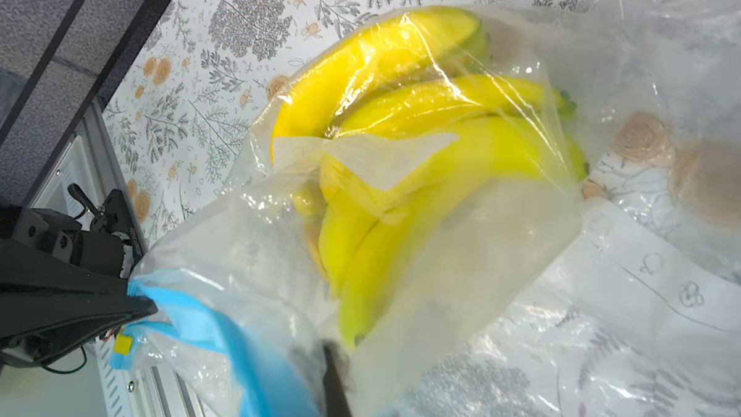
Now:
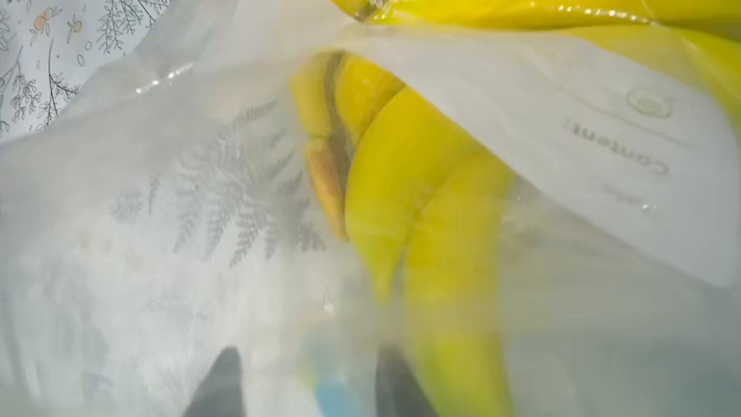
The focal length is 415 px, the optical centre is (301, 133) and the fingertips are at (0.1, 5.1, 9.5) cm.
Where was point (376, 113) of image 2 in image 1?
[339, 188]
